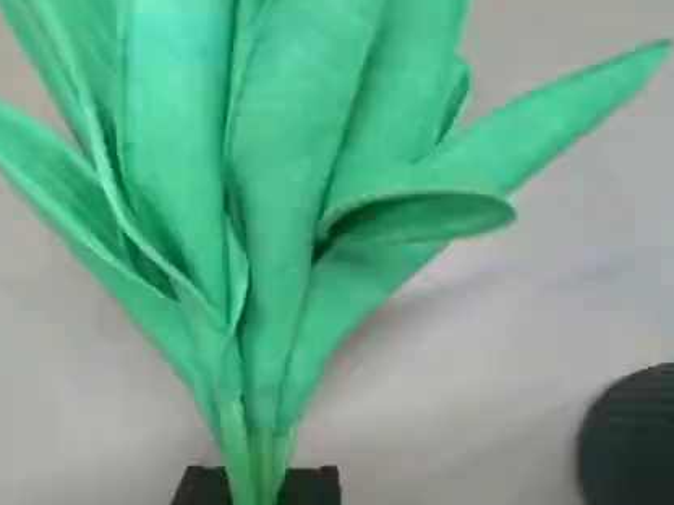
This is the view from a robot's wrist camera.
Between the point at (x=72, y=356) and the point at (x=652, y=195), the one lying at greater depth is the point at (x=652, y=195).
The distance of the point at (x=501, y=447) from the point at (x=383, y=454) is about two inches.
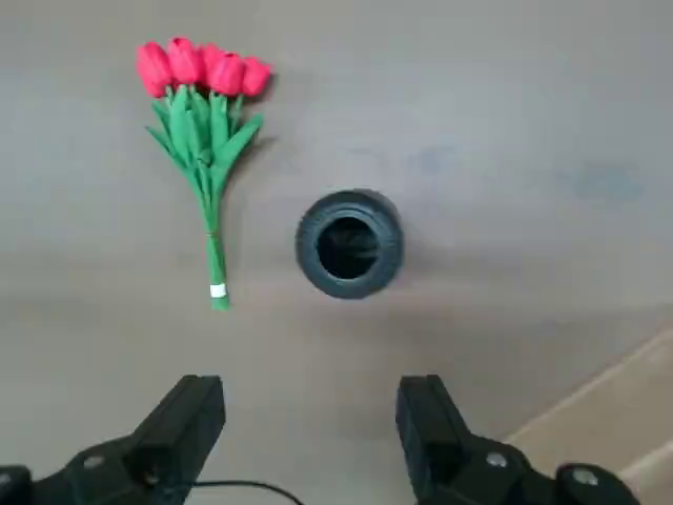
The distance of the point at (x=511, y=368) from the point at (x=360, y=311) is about eight inches.
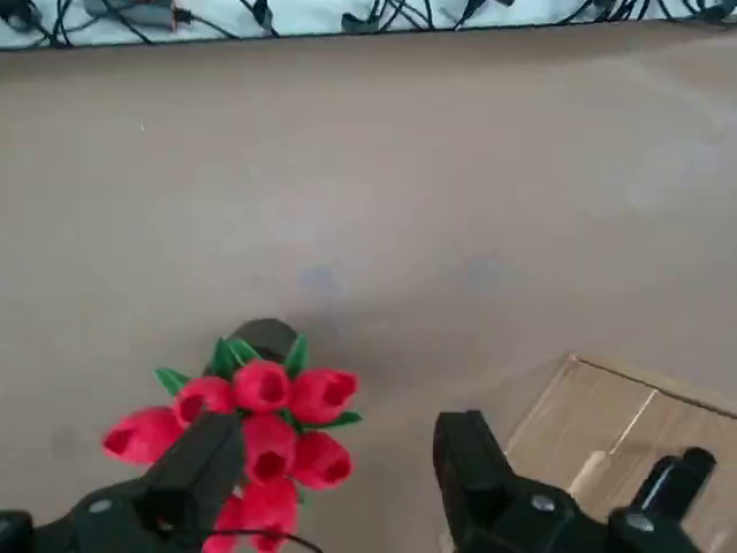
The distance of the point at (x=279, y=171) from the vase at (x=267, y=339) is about nine inches.
